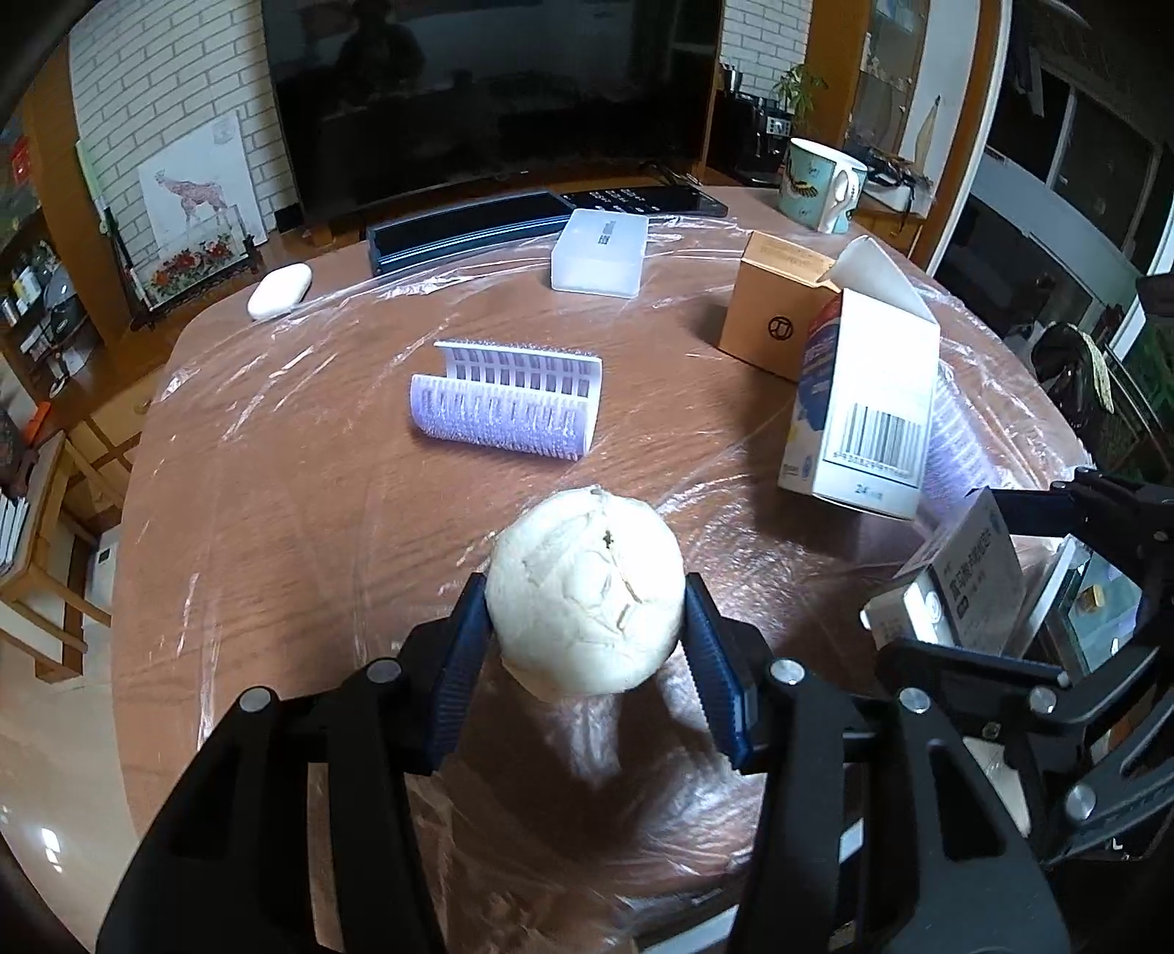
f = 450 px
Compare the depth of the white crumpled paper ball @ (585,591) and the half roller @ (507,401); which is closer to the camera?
the white crumpled paper ball

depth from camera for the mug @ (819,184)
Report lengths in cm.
31.4 cm

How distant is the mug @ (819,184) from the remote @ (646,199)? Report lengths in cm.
17.2 cm

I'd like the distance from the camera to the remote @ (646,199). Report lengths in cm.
33.8 cm

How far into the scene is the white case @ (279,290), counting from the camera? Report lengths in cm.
24.5 cm

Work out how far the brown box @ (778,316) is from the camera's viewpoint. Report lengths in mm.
194 mm

